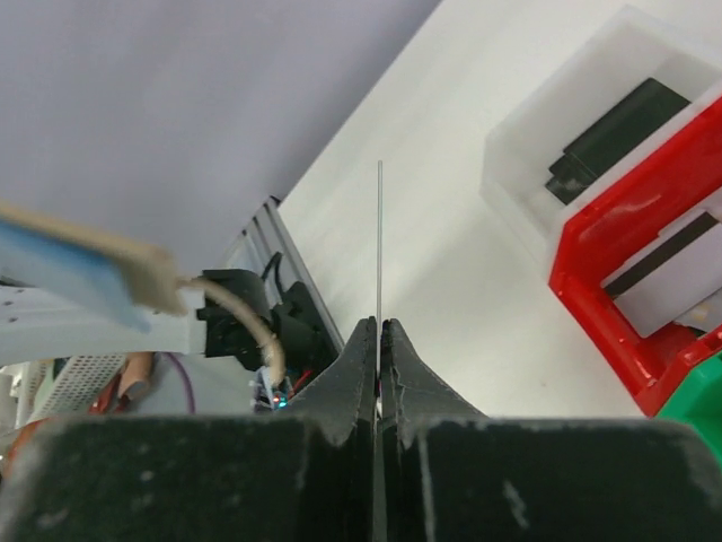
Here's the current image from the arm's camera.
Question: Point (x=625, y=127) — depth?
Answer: around 15.3 in

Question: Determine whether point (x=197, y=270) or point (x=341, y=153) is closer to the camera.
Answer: point (x=341, y=153)

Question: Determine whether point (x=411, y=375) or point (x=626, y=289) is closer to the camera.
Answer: point (x=411, y=375)

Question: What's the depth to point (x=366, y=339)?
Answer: around 4.8 in

